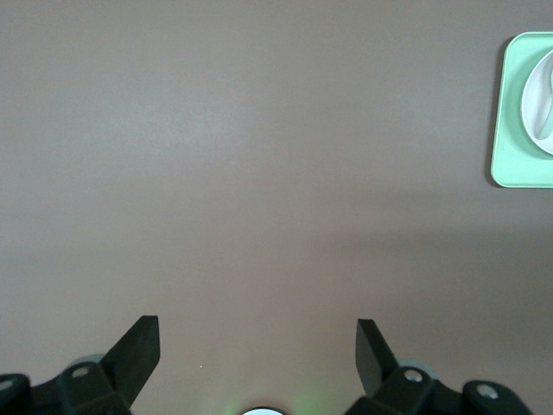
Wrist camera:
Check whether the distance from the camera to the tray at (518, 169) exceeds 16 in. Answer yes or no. yes
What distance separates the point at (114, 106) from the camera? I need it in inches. 24.4 in
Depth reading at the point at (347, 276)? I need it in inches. 25.8 in
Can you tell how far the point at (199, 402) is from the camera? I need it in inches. 27.8 in
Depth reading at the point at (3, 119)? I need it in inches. 24.7 in
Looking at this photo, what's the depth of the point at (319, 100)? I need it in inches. 23.9 in
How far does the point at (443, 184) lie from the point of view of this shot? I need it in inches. 24.5 in
